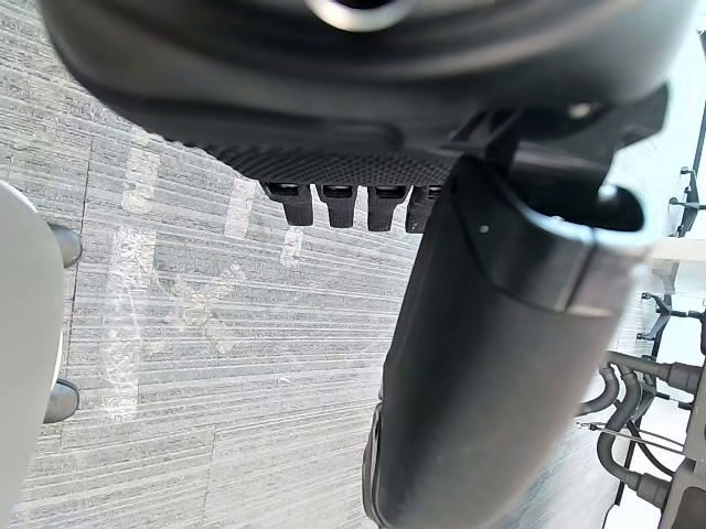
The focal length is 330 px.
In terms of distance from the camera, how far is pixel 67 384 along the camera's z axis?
1.646 feet

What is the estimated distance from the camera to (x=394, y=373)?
0.069m

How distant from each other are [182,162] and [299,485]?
751mm

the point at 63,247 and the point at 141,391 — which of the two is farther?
the point at 141,391

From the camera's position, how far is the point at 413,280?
6.6 centimetres

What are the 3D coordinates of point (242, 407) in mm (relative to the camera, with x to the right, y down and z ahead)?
(-264, 264, 683)

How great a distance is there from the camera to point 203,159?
574mm

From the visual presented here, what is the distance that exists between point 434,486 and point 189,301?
2.068ft

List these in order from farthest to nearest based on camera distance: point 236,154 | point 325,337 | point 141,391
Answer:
point 325,337 → point 141,391 → point 236,154

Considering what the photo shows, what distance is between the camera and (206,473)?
2.139 ft

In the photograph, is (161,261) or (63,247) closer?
(63,247)

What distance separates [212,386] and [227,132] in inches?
27.25

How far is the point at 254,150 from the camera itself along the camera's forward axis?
0.230 ft

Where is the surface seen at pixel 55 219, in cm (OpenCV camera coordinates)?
(-44.7, -8.7, 46.2)

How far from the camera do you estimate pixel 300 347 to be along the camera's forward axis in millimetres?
749

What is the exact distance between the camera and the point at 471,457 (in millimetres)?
61

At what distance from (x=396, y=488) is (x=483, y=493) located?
1.9 cm

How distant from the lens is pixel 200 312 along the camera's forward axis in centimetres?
61.0

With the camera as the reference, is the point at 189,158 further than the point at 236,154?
Yes

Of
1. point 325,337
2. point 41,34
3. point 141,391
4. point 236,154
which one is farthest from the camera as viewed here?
point 325,337

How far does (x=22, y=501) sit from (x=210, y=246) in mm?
486

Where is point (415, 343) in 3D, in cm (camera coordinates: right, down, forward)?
(0.9, 1.2, 6.1)

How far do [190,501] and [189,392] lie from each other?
0.736 ft
